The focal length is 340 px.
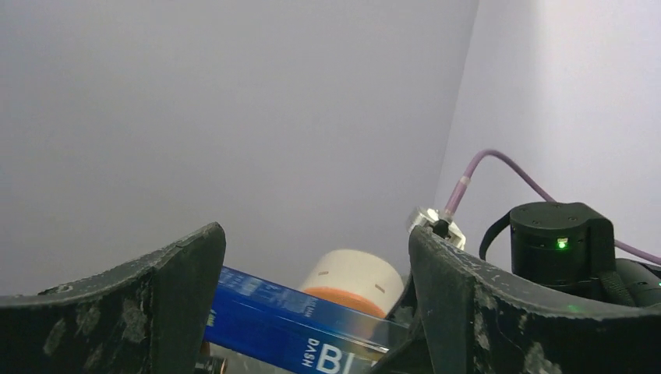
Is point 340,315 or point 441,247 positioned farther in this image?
point 340,315

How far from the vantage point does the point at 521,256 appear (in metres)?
0.285

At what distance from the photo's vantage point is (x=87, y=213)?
0.612 metres

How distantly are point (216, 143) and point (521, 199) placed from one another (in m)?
0.738

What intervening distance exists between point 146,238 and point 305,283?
335 millimetres

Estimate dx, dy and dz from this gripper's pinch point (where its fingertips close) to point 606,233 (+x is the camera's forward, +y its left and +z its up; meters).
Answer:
(0.118, -0.229, -0.018)

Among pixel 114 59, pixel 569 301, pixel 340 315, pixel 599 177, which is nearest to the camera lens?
pixel 569 301

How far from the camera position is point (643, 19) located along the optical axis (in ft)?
2.016

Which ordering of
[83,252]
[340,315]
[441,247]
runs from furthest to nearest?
[83,252] > [340,315] > [441,247]

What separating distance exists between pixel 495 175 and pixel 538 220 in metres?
0.668

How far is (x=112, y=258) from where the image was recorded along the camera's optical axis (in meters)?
0.657

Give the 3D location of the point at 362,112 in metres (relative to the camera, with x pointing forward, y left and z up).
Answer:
(0.841, -0.081, 0.191)

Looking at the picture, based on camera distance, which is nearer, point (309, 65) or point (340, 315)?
point (340, 315)

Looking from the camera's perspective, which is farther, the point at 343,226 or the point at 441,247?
the point at 343,226

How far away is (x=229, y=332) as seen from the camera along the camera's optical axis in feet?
1.101

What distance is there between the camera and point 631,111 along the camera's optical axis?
63.6cm

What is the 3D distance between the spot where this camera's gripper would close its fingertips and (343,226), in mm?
782

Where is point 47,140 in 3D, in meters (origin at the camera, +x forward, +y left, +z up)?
(0.553, 0.470, 0.081)

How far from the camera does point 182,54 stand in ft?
2.016

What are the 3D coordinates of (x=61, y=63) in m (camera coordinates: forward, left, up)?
(0.536, 0.432, 0.203)

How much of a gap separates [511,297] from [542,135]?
85.6 cm

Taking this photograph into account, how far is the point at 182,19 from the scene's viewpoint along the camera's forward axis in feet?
1.959

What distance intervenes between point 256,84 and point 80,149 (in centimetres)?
33.8

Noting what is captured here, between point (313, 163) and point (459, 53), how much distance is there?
529 millimetres

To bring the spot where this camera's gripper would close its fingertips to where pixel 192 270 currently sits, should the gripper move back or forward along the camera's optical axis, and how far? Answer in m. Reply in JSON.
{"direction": "back", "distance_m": 0.036}

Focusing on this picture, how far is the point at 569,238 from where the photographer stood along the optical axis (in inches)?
10.40

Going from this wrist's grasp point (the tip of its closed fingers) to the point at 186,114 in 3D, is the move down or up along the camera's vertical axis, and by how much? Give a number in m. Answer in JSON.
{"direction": "up", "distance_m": 0.163}
